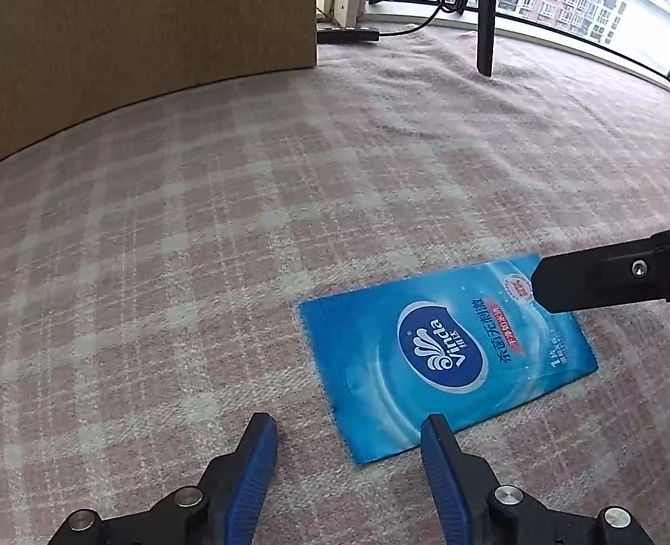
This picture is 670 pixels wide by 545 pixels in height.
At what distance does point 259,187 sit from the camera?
19.0 centimetres

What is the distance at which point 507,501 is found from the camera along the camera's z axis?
2.58 inches

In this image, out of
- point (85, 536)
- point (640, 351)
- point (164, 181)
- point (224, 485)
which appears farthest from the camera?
point (164, 181)

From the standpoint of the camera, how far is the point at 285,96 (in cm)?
24.9

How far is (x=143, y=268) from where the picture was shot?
0.16 meters

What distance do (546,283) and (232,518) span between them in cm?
11.5

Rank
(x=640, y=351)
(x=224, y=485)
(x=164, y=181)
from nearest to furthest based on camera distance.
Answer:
(x=224, y=485)
(x=640, y=351)
(x=164, y=181)

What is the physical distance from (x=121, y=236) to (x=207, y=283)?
0.196ft

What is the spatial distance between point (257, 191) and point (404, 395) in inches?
4.81

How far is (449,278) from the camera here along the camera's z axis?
0.16 metres

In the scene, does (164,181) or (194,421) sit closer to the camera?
(194,421)

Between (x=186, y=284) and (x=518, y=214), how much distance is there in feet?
0.57

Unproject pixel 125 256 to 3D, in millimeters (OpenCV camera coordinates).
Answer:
(-99, -10, 160)

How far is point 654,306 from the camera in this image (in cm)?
16.6

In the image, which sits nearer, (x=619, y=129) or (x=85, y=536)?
(x=85, y=536)

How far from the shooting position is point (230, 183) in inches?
7.53

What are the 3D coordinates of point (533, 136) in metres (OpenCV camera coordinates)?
(0.150, -0.111, 0.251)

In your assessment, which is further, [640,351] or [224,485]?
[640,351]

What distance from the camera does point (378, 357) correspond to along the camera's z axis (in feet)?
0.45

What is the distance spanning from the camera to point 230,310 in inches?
5.79

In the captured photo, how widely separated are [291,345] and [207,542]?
0.08 meters

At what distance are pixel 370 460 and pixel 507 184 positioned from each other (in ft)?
0.57

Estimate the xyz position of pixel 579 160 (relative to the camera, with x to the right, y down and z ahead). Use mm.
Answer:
(189, -95, 244)
